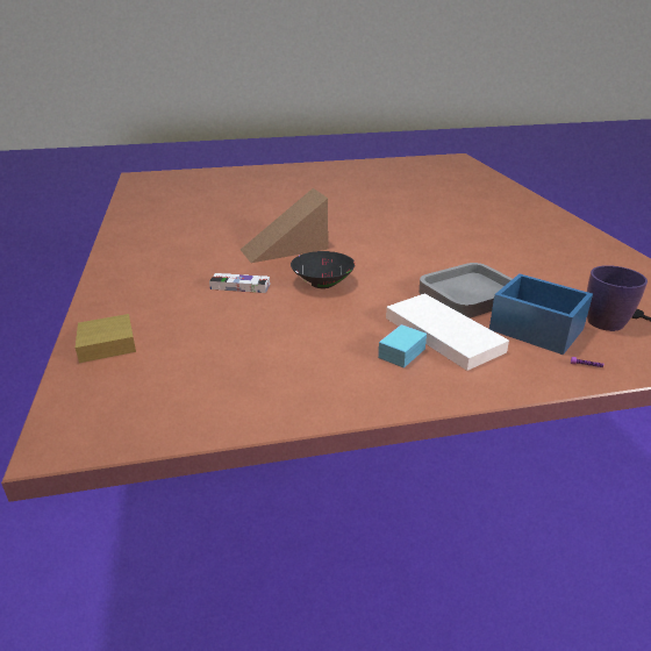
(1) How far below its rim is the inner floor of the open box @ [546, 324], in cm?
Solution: 5.0
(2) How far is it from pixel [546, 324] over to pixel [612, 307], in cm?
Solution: 10.5
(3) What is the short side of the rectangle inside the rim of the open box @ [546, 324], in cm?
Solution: 7.2
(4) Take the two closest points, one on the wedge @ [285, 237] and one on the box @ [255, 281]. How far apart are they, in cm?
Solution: 8.0
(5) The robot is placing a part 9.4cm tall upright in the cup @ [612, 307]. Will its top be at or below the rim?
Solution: No
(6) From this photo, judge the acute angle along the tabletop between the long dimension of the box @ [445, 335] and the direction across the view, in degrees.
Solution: 56
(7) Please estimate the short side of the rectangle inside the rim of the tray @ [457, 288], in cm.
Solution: 10.0
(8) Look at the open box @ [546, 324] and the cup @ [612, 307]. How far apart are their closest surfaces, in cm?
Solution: 0.8
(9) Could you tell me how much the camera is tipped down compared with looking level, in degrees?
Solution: 30
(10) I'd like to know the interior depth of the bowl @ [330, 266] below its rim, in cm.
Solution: 3.2
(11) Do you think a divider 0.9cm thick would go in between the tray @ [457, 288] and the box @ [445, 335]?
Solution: Yes
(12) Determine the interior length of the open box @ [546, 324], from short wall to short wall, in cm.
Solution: 9.1
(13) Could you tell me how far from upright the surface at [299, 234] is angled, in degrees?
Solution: 0
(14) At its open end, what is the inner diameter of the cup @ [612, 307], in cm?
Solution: 6.5
